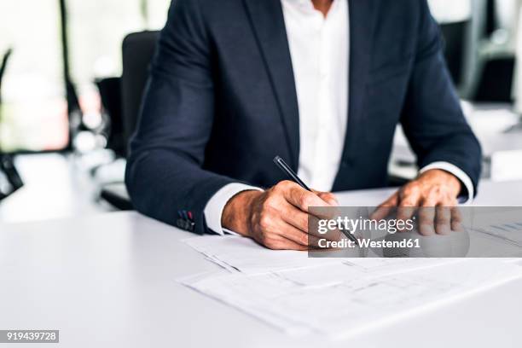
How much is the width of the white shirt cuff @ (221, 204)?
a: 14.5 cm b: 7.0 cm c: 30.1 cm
b
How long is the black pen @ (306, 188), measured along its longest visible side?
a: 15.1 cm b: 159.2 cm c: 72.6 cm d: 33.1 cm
a
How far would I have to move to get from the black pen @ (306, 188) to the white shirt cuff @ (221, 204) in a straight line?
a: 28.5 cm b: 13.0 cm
b
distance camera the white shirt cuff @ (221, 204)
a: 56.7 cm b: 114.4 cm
b
